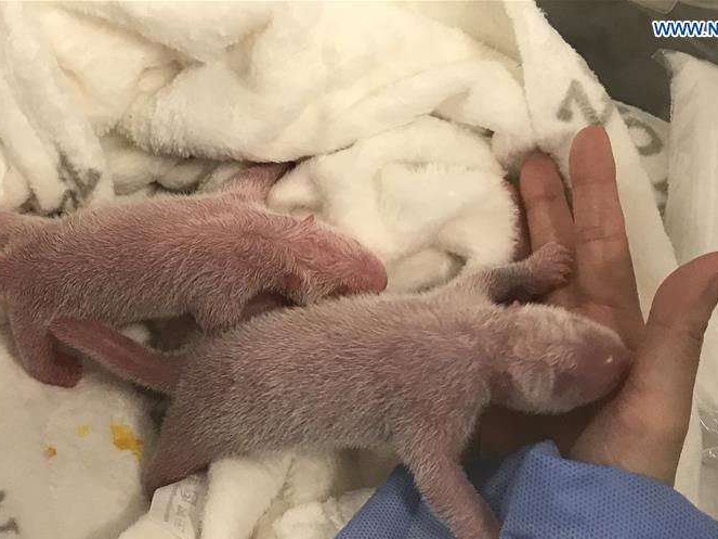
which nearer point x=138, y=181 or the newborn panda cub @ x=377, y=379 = The newborn panda cub @ x=377, y=379.
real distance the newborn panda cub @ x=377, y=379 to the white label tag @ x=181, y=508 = 9 cm.
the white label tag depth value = 52 cm.
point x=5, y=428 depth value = 55 cm.
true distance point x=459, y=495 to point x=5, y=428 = 19 cm.
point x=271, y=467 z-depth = 52 cm.
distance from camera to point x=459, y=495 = 49 cm.
